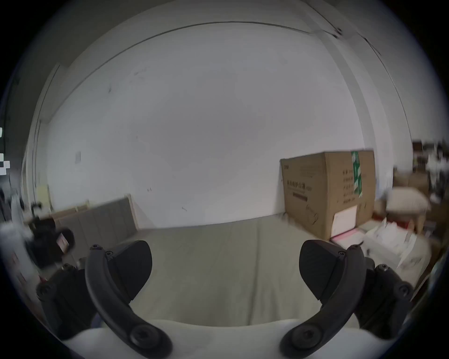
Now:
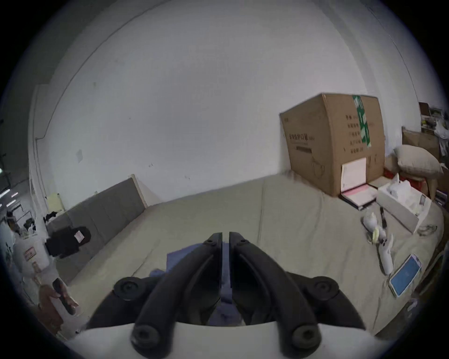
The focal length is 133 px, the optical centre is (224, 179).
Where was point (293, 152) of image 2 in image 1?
[289, 197]
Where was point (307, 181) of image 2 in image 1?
[300, 226]
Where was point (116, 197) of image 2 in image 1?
[109, 214]
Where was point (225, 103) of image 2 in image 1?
[231, 144]
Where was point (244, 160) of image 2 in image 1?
[242, 200]
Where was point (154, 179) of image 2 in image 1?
[150, 204]
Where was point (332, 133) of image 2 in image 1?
[328, 187]
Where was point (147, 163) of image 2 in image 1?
[146, 187]
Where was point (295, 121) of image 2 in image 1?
[295, 170]
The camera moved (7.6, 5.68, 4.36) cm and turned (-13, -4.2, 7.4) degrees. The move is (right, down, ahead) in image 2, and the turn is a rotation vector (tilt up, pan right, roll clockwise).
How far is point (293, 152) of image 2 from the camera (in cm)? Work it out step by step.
Same point in image 1: (289, 197)
Lens distortion: too large to triangulate
Depth ≈ 94.3 cm
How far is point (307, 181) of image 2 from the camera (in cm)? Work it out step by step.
Same point in image 1: (300, 226)
Lens distortion: too large to triangulate
Depth ≈ 76.6 cm
